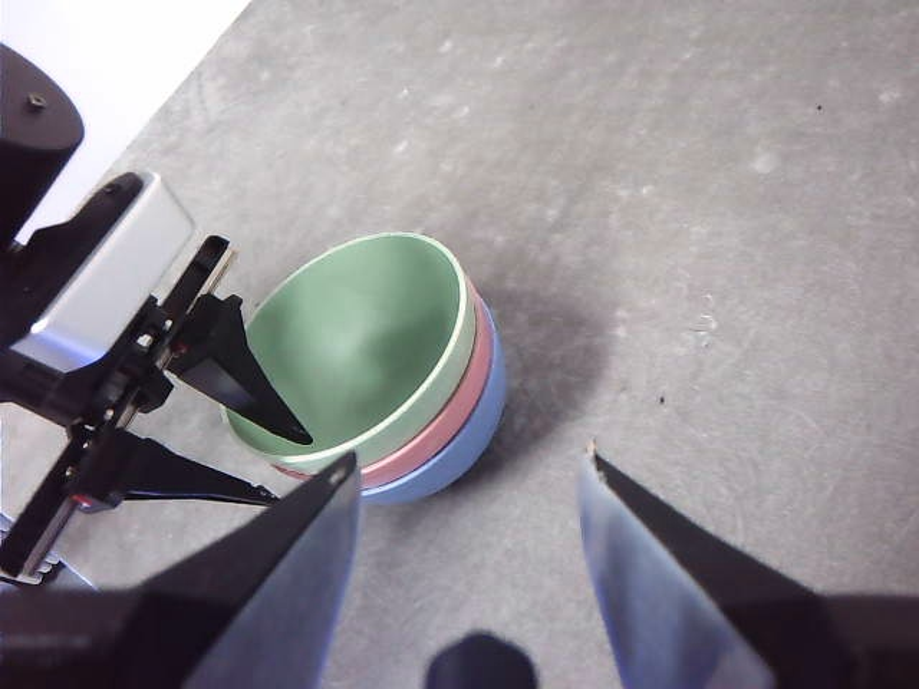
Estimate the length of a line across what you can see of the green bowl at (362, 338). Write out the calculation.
True span ≈ 14.1 cm
Edge pixels: (257, 451), (452, 256)
Span in pixels = √((452 − 257)² + (451 − 256)²) = 276 px
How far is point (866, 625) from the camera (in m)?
0.06
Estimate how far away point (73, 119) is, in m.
0.20
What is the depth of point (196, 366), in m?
0.28
